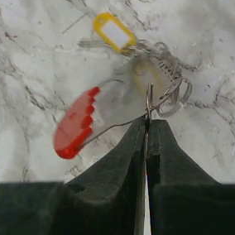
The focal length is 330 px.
| the yellow-tagged key seen at (x=112, y=33)_width (cm) | 2.4 |
| camera-to-yellow-tagged key seen at (x=112, y=33) distance (cm) | 30.3 |
